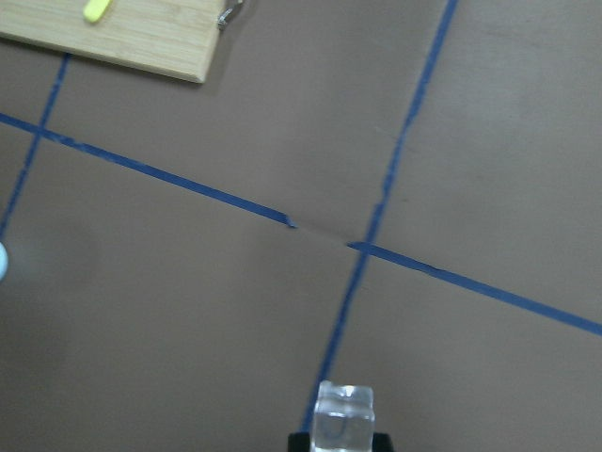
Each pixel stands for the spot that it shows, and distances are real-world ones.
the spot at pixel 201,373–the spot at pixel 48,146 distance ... 31 centimetres.
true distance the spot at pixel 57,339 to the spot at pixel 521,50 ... 57 centimetres.
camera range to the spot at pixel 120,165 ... 48 centimetres.
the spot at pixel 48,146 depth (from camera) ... 50 centimetres.
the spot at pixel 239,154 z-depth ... 46 centimetres.
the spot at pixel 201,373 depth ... 44 centimetres.
